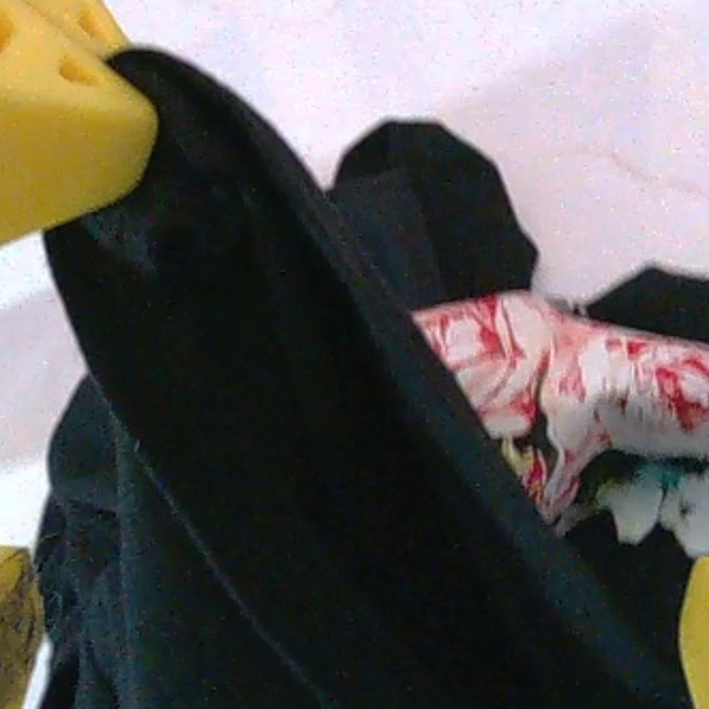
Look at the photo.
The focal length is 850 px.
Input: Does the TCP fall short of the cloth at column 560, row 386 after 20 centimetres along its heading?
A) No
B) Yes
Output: A
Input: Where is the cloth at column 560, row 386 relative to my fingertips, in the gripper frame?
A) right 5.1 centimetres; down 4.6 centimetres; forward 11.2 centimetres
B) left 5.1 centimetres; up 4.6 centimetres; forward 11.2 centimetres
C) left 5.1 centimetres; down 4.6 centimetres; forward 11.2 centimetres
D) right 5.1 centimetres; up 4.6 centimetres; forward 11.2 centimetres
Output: A
